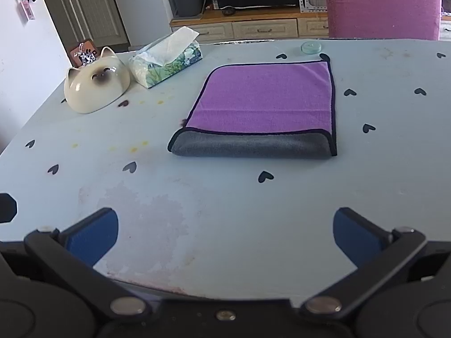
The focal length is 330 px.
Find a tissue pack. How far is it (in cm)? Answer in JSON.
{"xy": [177, 51], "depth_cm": 80.7}
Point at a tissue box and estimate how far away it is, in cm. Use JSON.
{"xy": [148, 73], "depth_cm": 77.9}
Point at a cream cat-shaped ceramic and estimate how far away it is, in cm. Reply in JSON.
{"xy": [95, 85], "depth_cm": 74.4}
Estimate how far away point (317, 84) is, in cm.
68.9
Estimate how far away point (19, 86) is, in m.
1.246
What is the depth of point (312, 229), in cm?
43.9
